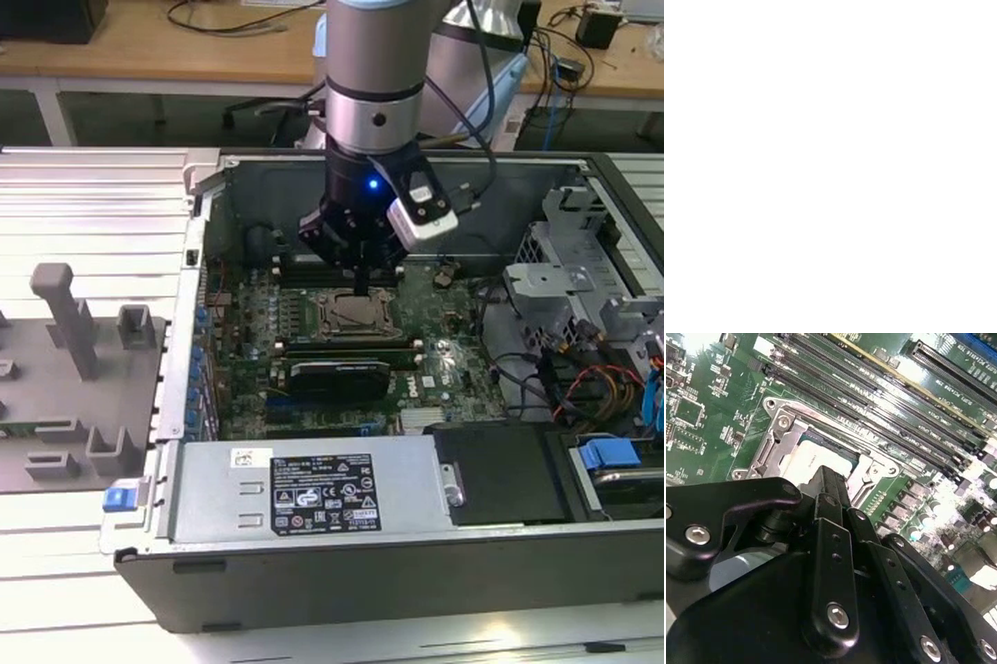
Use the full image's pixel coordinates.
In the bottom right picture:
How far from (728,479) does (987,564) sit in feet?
0.663

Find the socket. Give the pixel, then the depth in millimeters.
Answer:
(770, 436), 176 millimeters

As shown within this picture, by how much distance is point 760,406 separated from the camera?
0.568 feet

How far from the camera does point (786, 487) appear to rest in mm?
111

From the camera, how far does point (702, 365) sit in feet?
0.522

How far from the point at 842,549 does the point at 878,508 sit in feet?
0.429

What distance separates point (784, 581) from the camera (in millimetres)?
74

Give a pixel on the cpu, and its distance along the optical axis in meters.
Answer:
(809,460), 0.184 meters

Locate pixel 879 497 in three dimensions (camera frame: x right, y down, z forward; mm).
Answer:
(36, -1, 210)

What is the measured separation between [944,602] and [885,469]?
113mm

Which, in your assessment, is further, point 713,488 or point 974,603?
point 974,603

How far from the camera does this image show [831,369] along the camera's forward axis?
16.3 cm

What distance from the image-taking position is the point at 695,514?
0.239 ft

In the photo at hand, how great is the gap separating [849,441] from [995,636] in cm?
13.1

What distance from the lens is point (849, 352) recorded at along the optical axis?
16.0 cm

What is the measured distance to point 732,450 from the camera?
0.610 feet

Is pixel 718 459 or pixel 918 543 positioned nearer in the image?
pixel 718 459

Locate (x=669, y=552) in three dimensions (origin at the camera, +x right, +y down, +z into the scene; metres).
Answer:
(-0.039, 0.013, 0.062)

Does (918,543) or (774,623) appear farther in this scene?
(918,543)
